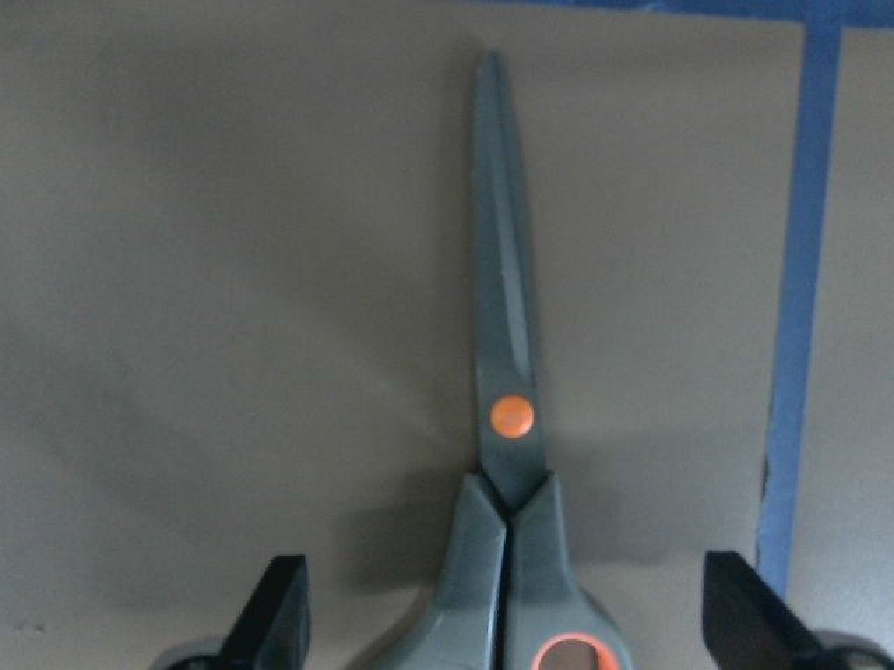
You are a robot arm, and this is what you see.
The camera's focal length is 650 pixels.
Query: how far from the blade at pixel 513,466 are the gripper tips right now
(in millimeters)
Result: Distance is 27 mm.
